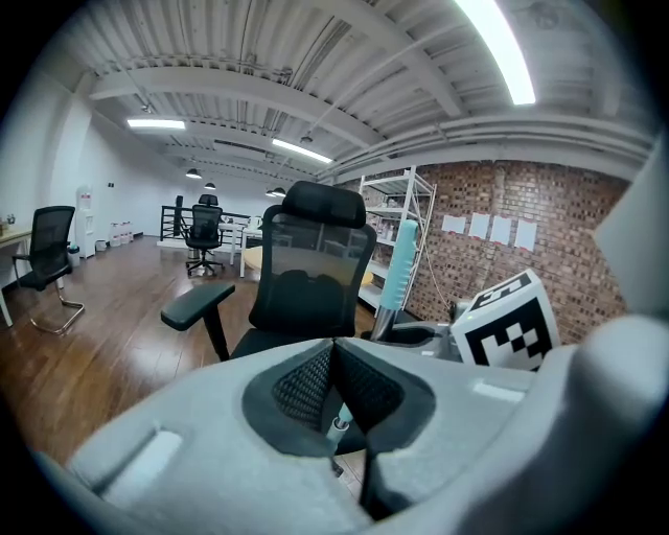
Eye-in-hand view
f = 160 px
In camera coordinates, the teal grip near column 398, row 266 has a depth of 147 millimetres.
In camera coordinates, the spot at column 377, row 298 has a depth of 2166 millimetres.
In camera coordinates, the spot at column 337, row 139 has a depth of 2792 millimetres.
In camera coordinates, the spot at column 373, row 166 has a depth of 3004 millimetres.
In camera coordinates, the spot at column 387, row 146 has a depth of 2298 millimetres.
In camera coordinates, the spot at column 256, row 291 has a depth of 2065 millimetres.
